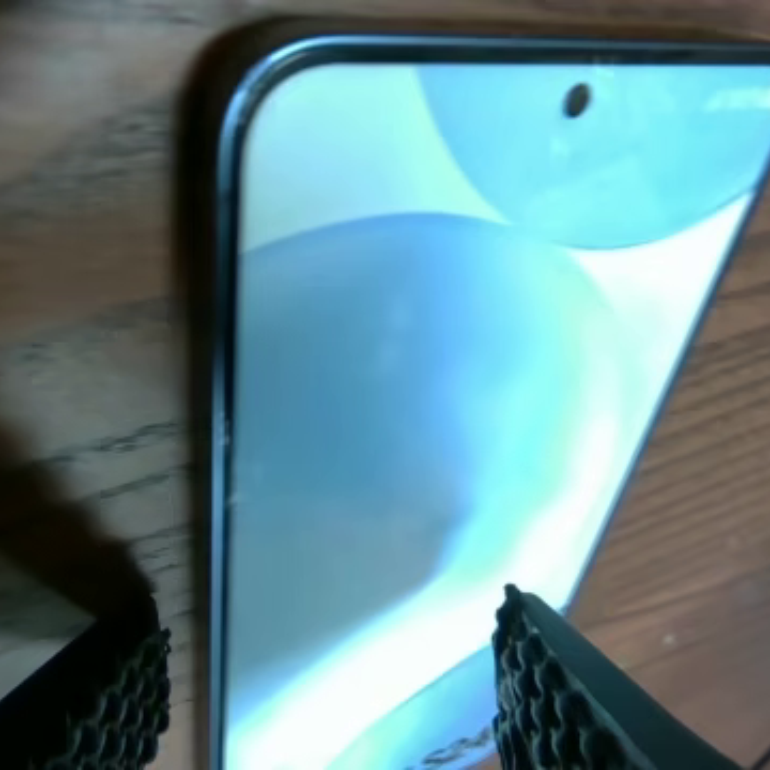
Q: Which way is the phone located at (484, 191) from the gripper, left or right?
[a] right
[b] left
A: a
